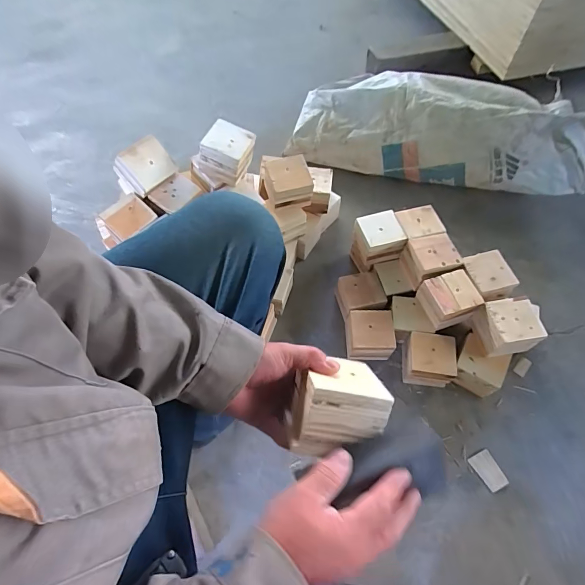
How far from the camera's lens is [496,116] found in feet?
3.68

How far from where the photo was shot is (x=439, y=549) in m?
0.68

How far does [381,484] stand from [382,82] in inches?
52.54

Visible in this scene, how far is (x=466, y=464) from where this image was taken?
765 mm

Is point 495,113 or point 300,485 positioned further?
point 495,113

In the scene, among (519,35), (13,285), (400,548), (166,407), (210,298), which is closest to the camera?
(13,285)

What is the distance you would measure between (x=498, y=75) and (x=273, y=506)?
1.75 metres

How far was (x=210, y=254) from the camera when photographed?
43.6 cm

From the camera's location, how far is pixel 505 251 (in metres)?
1.12

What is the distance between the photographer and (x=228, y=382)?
1.248 ft

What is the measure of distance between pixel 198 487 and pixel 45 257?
587 millimetres

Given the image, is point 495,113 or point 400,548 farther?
point 495,113

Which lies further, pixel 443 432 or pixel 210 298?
pixel 443 432

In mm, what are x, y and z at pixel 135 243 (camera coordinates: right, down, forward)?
(-187, -57, 443)

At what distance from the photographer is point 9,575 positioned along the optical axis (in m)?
0.18

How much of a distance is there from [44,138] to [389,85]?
3.863 feet

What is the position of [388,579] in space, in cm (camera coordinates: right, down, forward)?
(17.3, 51.9, 66.1)

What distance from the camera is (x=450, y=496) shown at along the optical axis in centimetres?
72.6

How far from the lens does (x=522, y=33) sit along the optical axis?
1.37m

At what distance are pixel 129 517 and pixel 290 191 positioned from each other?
0.75m

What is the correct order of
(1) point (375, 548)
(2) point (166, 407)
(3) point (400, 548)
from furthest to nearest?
(3) point (400, 548) > (2) point (166, 407) > (1) point (375, 548)

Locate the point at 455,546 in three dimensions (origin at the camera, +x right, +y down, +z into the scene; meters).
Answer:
(0.299, 0.466, 0.678)

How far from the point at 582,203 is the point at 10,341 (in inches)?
58.52
